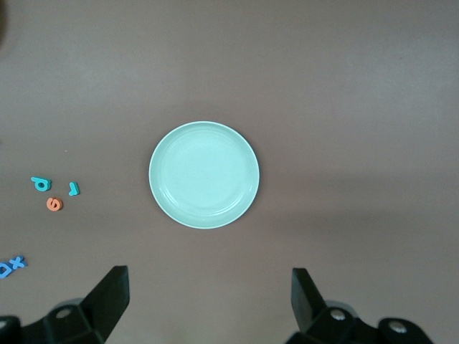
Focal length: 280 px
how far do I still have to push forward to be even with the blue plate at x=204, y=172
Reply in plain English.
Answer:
The remaining forward travel before the fingers are even with the blue plate is 362 mm.
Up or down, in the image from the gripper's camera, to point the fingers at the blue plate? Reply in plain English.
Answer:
Pointing the TCP at the blue plate means moving it in the image up.
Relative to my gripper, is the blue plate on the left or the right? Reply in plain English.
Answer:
From the hand's current position, the blue plate is to the left.
